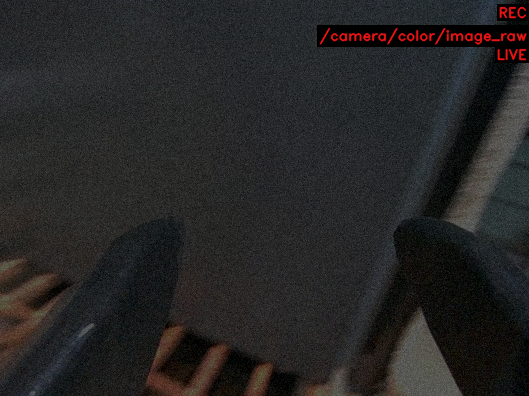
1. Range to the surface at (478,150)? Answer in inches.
7.6
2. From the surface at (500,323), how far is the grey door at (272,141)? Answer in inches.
7.0
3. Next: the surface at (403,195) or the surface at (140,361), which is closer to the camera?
surface at (140,361)
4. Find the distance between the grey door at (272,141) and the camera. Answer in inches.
8.8
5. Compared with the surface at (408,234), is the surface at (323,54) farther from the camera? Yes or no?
yes
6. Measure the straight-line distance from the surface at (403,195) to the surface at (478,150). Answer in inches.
1.9
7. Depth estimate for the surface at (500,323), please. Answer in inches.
2.4
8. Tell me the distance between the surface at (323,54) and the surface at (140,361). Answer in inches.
7.1
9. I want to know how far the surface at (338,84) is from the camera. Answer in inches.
7.8
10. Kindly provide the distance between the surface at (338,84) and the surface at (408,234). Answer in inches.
5.1
